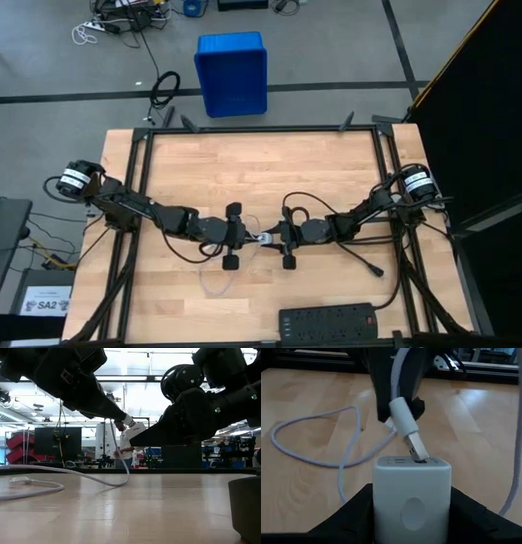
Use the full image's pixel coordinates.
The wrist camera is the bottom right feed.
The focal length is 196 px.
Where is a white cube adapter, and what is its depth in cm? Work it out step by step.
Position in the image: (412, 502)
Endpoints: (373, 508), (448, 508)
Span in the image = 448 - 373 = 75 px
True span ≈ 3.0 cm
Depth = focal length · true span / span in the image = 196 · 3.0 / 75 = 7.8 cm
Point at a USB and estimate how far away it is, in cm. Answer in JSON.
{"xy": [405, 425], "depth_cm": 8.0}
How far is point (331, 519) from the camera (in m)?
0.065
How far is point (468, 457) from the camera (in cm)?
24.5
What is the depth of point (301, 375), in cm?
44.0
